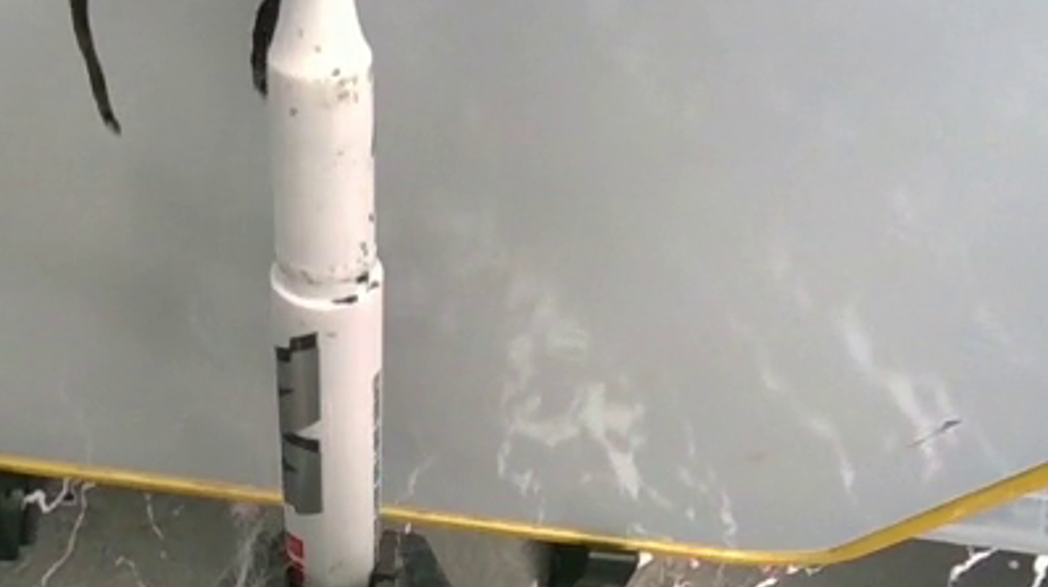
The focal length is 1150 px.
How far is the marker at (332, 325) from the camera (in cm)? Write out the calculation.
True span: about 1.0 cm
Edge pixels: (272, 328), (382, 323)
Apparent span = sqrt((382 - 272)^2 + (328 - 323)^2) = 110 px
Depth = focal length * true span / apparent span = 1150 * 1.0 / 110 = 10.5 cm
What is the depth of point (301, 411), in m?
0.109
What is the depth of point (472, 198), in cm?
12.8
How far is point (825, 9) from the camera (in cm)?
9.4
